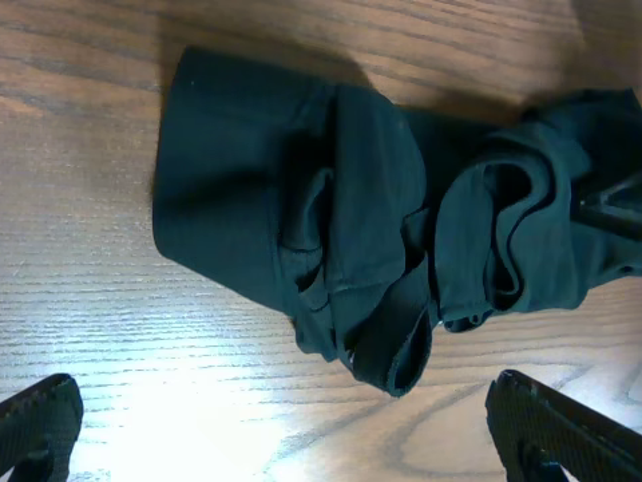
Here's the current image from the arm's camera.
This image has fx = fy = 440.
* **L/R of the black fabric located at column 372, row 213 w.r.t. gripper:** Right.
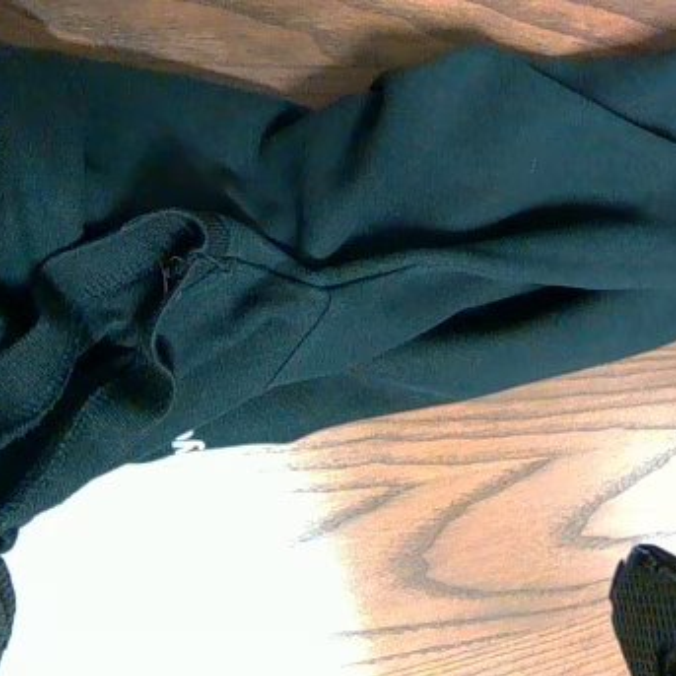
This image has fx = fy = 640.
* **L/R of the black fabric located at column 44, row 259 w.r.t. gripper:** Left.
